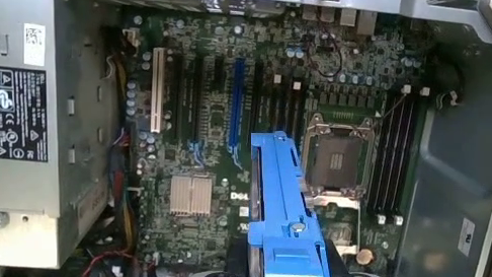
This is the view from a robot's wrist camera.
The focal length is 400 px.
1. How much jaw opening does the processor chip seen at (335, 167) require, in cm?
About 5.1 cm
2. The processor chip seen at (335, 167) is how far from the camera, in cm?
About 44.5 cm
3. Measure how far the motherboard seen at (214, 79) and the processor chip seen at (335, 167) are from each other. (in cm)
About 16.5 cm
